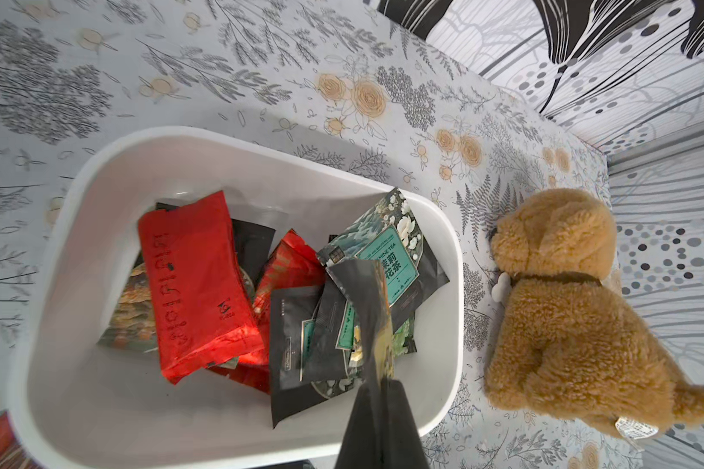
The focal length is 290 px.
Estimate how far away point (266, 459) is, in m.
0.15
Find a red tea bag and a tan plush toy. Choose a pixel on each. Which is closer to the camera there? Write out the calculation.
Red tea bag: at (204, 319), depth ≈ 17.0 cm
Tan plush toy: at (580, 362), depth ≈ 25.6 cm
Compare the depths: 17.0 < 25.6
Closer: red tea bag
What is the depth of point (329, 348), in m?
0.20
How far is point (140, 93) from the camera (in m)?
0.21
